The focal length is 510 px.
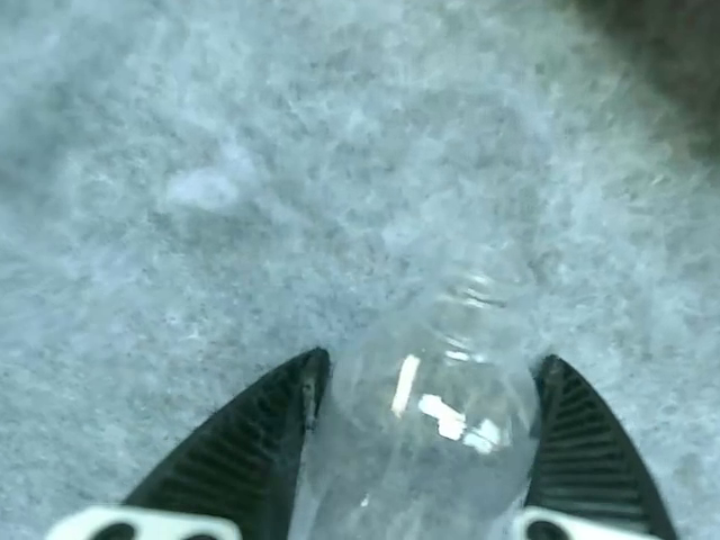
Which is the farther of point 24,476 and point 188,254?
point 24,476

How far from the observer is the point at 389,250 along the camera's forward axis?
4.23 inches

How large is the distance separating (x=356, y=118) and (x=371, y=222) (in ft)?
0.07

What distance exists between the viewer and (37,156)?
10.2 cm

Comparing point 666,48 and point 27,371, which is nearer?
point 666,48

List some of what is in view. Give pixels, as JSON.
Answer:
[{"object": "clear bottle", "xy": [433, 394]}]

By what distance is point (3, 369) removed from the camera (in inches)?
4.77

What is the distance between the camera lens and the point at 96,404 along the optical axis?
0.12m

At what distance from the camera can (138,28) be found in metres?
0.09

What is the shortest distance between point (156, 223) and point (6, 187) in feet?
0.10

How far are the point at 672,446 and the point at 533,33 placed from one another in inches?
4.06

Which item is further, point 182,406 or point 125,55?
point 182,406

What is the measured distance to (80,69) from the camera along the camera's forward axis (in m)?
0.10

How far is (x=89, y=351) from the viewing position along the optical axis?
0.12m

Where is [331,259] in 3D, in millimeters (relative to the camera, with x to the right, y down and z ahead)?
(-9, -2, 109)

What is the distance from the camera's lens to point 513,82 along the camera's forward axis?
0.09 meters

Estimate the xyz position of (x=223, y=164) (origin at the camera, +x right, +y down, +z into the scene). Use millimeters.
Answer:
(-30, -21, 101)
